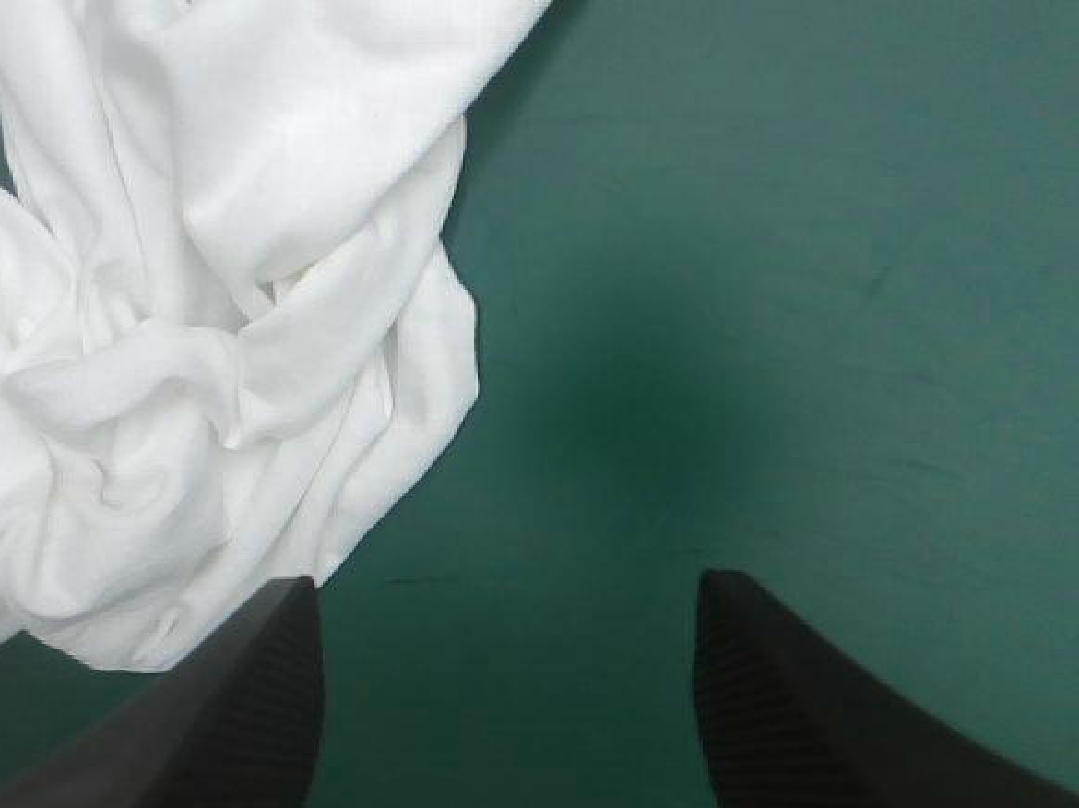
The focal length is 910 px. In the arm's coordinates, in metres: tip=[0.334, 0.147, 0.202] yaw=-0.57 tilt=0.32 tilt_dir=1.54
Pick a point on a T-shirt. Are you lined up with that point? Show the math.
T-shirt: at (177, 332)
Going straight down, the gripper lands at: (566, 480)
Offset right in the image ≈ -0.091 m
Offset up in the image ≈ 0.037 m
Image right, in the arm's axes = (cos(yaw), sin(yaw)) = (cos(-0.57), sin(-0.57)) = (0.842, -0.540)
Image up, in the arm's axes = (-sin(yaw), cos(yaw)) = (0.540, 0.842)
Move = offset right × image right + offset up × image up = -0.091 × (0.842, -0.540) + 0.037 × (0.540, 0.842) = (-0.057, 0.080) m
New position = tip + move = (0.334, 0.147) + (-0.057, 0.080) = (0.277, 0.227) m
Length of the move = √((-0.057)² + 0.080²) = 0.098 m
Lined up (within 0.02 m)? 0.098 ≥ 0.02, so no
